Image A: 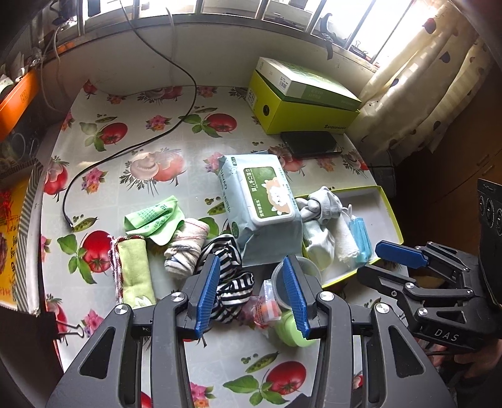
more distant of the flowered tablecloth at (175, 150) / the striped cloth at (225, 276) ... the flowered tablecloth
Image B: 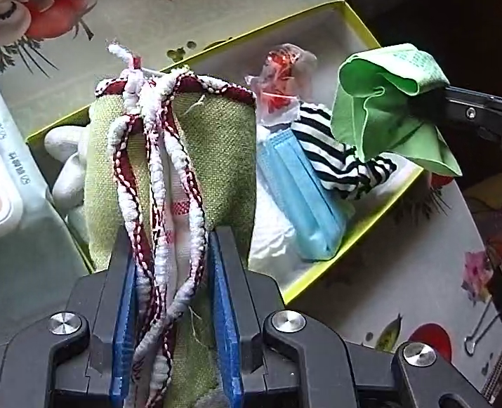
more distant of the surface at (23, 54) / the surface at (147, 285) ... the surface at (23, 54)
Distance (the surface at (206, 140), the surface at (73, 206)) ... 4.2 in
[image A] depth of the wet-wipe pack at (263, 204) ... 10.0 in
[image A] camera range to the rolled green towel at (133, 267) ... 8.3 in
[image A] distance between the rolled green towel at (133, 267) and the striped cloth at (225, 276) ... 5.0 in
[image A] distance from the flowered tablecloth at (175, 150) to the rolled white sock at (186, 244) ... 7.8 in
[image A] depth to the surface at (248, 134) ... 15.7 in
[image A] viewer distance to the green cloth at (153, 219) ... 10.2 in
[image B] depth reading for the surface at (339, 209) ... 11.0 in
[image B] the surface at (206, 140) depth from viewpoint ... 4.8 in
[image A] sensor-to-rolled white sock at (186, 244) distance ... 9.0 in
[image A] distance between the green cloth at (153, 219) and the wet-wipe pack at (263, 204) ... 6.3 in
